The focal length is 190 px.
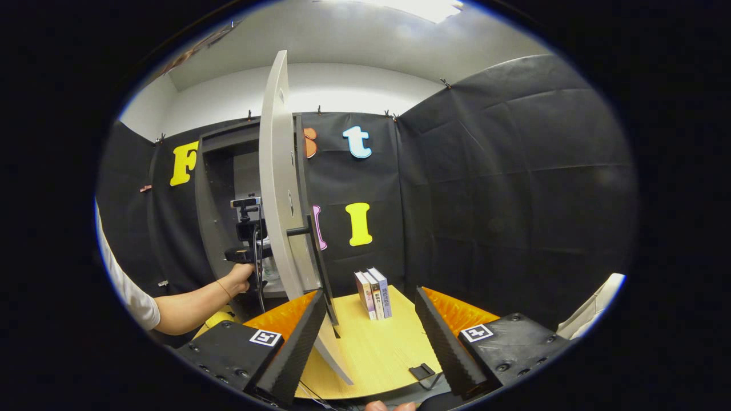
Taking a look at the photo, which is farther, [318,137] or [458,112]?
[318,137]

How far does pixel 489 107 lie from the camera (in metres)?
0.57

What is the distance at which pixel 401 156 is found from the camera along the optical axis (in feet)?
4.21

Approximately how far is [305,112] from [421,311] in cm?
139.4

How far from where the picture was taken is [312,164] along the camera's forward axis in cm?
108.8

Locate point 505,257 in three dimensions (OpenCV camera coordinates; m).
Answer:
(0.608, 0.235, 0.608)

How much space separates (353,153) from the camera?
3.865ft

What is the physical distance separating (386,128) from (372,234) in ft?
2.98

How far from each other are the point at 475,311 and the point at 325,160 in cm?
116.8

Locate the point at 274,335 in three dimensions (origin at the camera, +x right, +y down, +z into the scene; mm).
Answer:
(-47, 73, 64)

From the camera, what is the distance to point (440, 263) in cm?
100.2

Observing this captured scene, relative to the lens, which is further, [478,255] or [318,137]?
[318,137]

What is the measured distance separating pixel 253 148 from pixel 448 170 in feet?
3.06

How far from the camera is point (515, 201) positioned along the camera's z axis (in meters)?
0.56

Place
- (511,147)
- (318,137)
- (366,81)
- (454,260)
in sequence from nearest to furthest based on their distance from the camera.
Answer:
(511,147)
(454,260)
(318,137)
(366,81)

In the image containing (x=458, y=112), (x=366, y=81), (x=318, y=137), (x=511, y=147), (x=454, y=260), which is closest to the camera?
(x=511, y=147)

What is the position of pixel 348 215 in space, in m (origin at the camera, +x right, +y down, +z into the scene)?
(-0.114, 0.038, 1.165)

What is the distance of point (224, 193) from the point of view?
0.57m

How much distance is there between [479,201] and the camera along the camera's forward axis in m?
0.74

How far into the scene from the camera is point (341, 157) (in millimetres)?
1152

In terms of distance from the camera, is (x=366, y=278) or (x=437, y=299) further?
(x=366, y=278)

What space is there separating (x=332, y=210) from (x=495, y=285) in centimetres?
103.7
